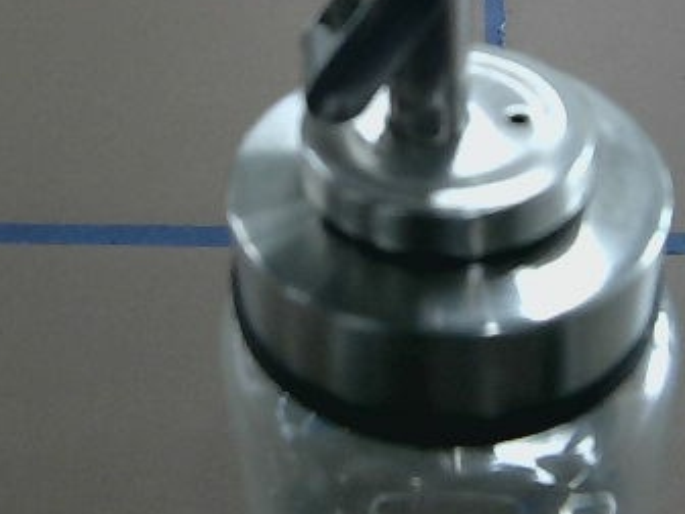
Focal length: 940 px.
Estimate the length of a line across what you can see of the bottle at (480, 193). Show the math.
Physical span: about 5.0 cm
Edge pixels: (229, 193), (669, 193)
Apparent span = 669 - 229 = 440 px
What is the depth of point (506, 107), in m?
0.11
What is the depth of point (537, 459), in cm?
10.3
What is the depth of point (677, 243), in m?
0.33
